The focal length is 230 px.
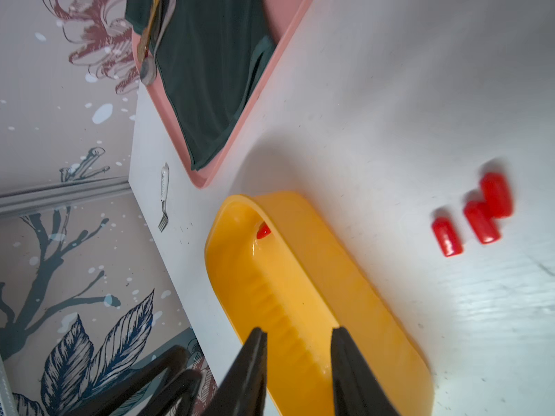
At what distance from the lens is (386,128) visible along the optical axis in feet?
0.526

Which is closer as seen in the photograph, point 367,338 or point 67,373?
point 367,338

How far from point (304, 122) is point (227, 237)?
147 mm

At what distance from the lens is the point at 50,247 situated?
61.8 centimetres

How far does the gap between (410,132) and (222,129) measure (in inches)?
8.56

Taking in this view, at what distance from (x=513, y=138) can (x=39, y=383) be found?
2.846 ft

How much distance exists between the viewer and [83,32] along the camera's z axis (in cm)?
41.5

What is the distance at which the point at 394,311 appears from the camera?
190 millimetres

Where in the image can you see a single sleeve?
(263,231)

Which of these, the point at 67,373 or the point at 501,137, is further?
the point at 67,373

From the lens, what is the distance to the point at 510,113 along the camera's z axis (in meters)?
0.114

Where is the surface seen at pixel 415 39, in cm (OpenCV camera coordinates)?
(8.5, -9.6, 13.6)

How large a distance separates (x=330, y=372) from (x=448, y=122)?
10.49 inches

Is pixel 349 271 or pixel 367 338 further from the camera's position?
pixel 349 271

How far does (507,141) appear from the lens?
11.7 centimetres

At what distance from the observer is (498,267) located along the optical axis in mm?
133

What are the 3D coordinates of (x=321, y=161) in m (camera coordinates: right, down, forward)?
(0.040, -0.039, 0.207)

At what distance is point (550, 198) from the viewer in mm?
110
